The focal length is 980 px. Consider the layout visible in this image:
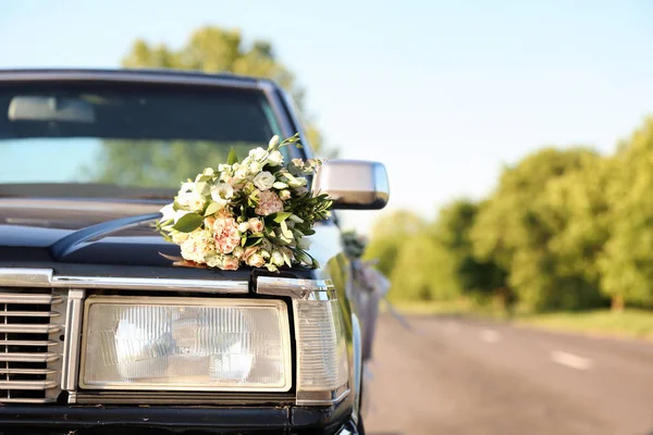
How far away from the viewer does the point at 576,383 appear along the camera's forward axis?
62.6 ft

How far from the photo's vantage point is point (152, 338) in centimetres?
208

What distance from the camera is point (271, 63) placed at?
1142 inches

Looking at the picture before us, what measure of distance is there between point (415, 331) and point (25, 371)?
327 cm

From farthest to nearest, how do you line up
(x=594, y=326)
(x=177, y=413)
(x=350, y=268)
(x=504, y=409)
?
(x=594, y=326)
(x=504, y=409)
(x=350, y=268)
(x=177, y=413)

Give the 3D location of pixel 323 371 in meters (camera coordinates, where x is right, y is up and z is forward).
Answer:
(-0.01, -0.33, 2.10)

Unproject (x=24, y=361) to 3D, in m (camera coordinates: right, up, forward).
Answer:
(-0.62, -0.30, 2.02)

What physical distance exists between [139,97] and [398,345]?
32.6 m

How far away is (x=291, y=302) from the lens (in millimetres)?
2098

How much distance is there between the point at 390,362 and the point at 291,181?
26.0 m

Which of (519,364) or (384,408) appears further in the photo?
(519,364)

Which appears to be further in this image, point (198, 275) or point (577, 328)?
point (577, 328)

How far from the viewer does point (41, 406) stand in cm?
201

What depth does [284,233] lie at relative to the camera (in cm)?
216

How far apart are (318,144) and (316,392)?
2431cm

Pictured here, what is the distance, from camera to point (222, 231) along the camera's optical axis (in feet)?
7.06

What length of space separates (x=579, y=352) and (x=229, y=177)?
2419 cm

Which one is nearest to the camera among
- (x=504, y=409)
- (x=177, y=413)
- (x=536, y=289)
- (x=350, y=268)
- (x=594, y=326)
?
(x=177, y=413)

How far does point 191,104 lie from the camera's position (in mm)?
3719

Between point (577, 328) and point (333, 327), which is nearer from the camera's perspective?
point (333, 327)

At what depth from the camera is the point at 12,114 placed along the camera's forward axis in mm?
3795

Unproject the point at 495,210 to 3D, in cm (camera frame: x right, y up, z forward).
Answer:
(1313, 55, 7619)

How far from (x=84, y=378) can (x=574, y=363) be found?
21646 millimetres
